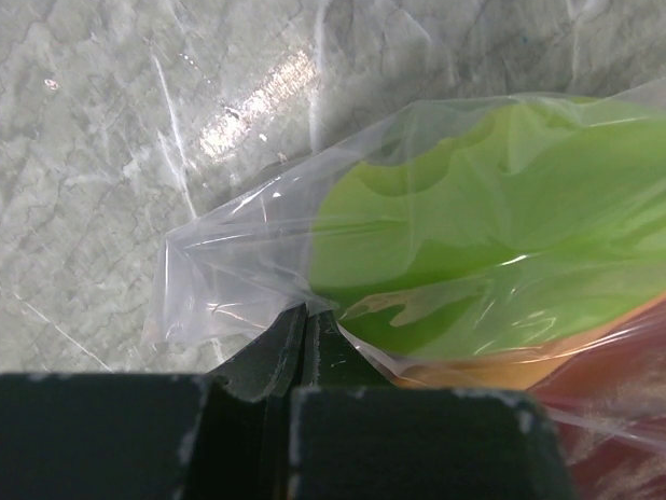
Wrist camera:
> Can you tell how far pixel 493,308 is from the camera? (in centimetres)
15.0 centimetres.
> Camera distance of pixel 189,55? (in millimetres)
123 millimetres.
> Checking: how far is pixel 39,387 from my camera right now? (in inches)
1.3 inches.
